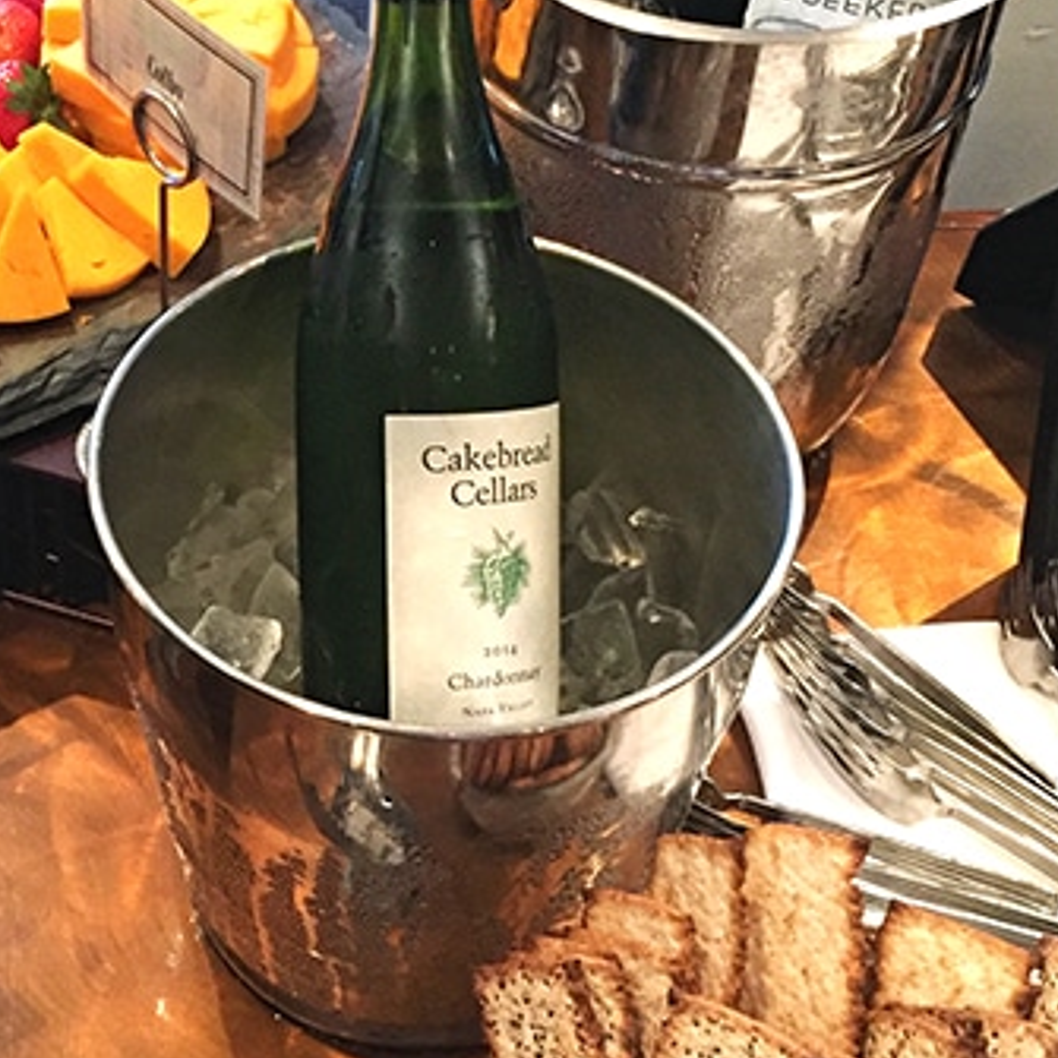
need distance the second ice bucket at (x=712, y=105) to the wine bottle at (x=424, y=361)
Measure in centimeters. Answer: 11.2 centimeters
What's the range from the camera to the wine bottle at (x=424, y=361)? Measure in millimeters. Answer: 838 millimeters
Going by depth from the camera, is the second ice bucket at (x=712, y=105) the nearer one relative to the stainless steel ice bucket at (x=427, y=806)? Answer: no
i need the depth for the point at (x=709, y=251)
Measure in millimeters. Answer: 898 millimeters
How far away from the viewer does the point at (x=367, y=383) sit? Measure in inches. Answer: 33.1 inches
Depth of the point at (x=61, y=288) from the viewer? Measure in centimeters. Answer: 100.7 centimeters
